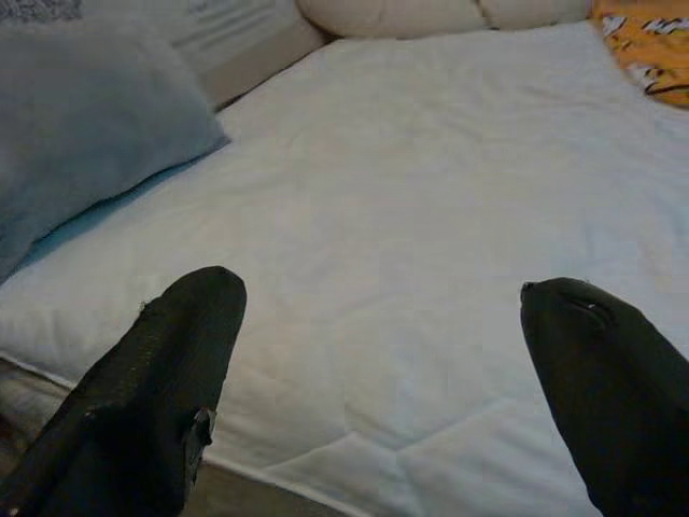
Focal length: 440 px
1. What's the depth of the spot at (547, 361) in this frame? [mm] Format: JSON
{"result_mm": 90}
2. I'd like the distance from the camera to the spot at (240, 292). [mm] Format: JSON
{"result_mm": 103}
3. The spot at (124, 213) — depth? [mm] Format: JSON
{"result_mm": 582}
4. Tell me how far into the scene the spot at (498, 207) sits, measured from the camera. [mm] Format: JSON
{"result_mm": 490}
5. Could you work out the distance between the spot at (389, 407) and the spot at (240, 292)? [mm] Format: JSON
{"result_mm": 267}
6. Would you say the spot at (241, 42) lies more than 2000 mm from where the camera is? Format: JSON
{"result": false}
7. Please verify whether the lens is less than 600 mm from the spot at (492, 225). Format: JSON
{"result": true}
